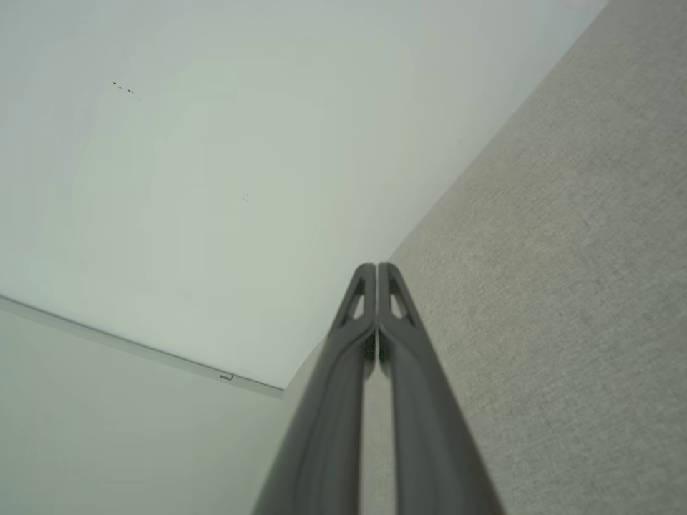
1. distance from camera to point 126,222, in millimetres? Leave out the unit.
796
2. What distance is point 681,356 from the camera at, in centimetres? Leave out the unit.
14
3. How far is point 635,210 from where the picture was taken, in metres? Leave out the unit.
0.18
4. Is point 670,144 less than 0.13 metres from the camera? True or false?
False
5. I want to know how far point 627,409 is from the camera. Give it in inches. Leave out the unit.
6
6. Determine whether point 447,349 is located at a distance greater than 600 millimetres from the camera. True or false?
False
